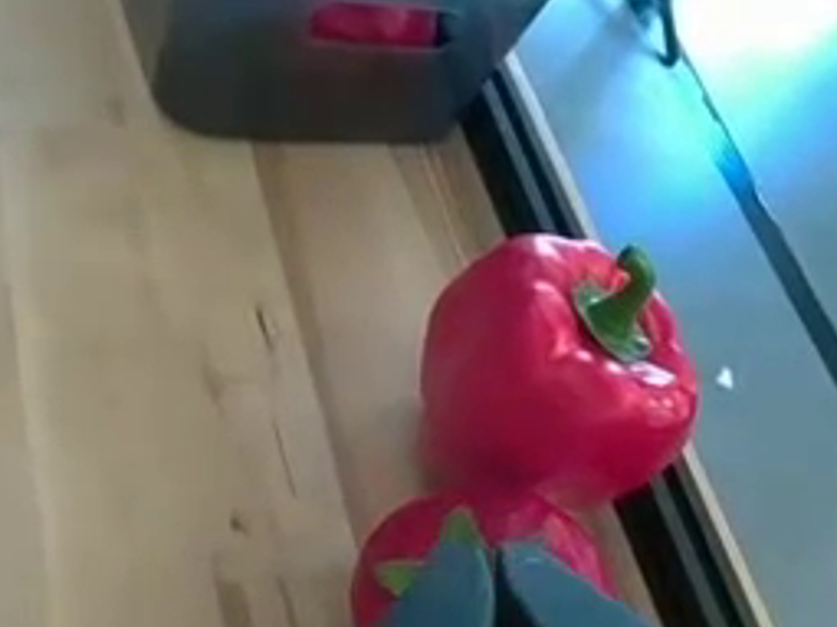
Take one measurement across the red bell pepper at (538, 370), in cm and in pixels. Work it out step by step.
Actual size ≈ 7.7 cm
Opposite edges: (426, 361), (697, 384)
Apparent size = √((697 - 426)² + (384 - 361)²) = 272 px
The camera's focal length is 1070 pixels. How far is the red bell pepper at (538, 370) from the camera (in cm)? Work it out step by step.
Depth = focal length × actual size / apparent size = 1070 × 7.7 / 272 = 30.3 cm
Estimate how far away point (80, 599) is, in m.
0.27
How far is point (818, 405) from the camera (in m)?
1.82
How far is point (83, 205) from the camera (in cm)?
34.3
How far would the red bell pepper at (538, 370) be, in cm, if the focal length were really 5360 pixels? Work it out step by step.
Depth = focal length × actual size / apparent size = 5360 × 7.7 / 272 = 151.7 cm
